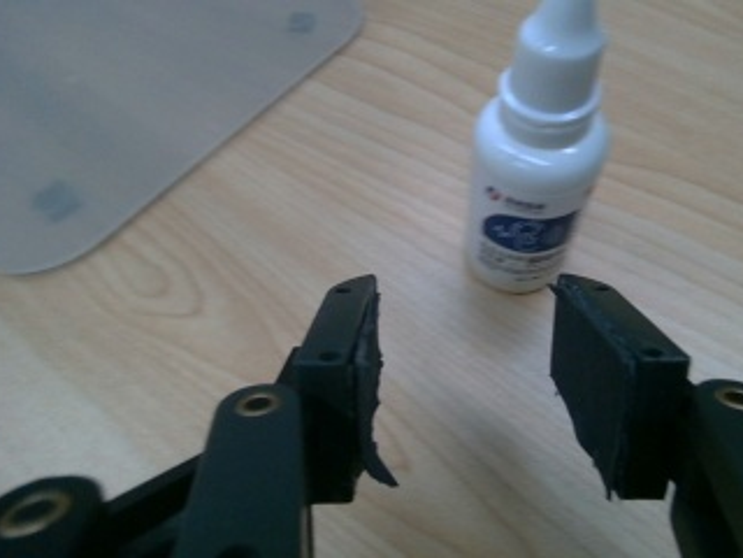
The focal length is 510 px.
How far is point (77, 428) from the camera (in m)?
0.131
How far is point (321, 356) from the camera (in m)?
0.073
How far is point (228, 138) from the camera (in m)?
0.182
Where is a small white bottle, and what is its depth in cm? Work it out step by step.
Position in the image: (542, 133)
Edge pixels: (474, 141), (606, 150)
Size in pixels = √((606 - 474)² + (150 - 141)²) = 132 px
Physical size ≈ 2.8 cm
Distance = focal length · physical size / size in pixels = 510 · 2.8 / 132 = 10.8 cm
